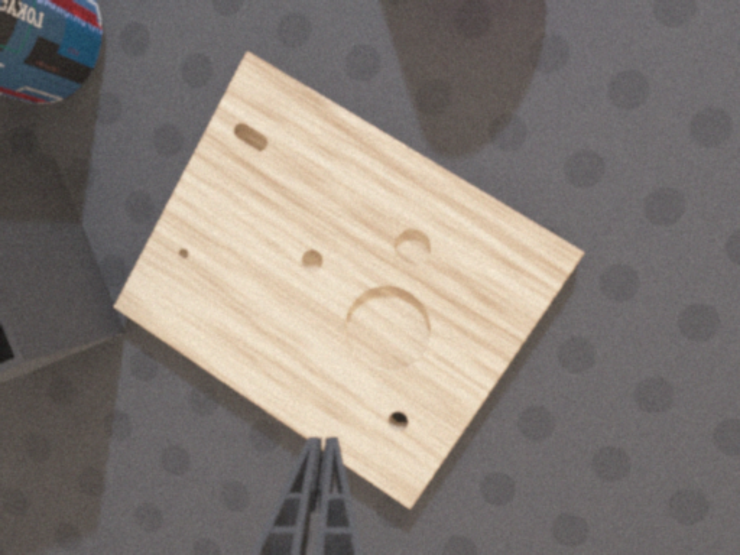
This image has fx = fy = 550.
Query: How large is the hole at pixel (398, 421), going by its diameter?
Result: 1.0 centimetres
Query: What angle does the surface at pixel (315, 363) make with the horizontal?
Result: 0 degrees
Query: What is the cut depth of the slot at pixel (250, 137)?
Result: 0.8 centimetres
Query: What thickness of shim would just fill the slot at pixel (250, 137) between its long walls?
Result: 0.9 centimetres
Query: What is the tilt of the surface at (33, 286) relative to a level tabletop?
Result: 90 degrees
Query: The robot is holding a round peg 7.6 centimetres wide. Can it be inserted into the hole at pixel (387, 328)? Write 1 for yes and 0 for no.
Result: 0
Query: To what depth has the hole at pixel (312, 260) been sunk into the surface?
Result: 0.5 centimetres
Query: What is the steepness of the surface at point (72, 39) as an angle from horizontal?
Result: 90 degrees
